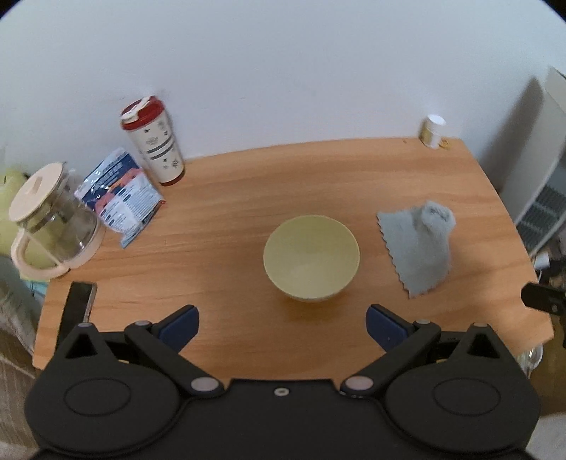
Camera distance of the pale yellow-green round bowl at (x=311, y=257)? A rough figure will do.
About 0.36 metres.
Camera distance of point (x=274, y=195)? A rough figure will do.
About 0.47 metres.
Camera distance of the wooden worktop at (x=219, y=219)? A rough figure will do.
About 0.46 metres.
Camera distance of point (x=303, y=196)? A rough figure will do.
About 0.46 metres.
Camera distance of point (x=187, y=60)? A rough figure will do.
About 0.37 metres.
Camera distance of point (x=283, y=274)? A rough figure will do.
About 0.34 metres.
